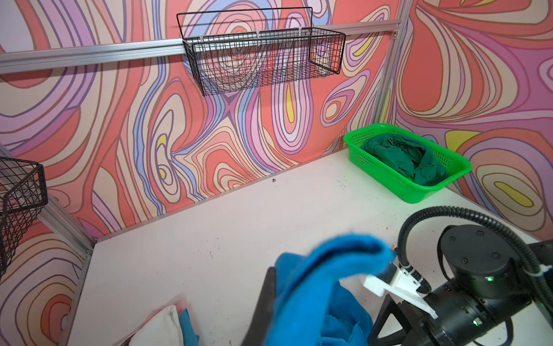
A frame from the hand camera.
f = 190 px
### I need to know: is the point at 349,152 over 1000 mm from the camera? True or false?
False

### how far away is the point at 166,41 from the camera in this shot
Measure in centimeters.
Depth: 46 cm.

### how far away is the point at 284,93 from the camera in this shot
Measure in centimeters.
69 cm.

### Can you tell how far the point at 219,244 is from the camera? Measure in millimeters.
It's roughly 561 mm from the lens.

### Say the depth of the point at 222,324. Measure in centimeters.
Maybe 41 cm.

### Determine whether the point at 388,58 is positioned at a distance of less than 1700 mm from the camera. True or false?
True

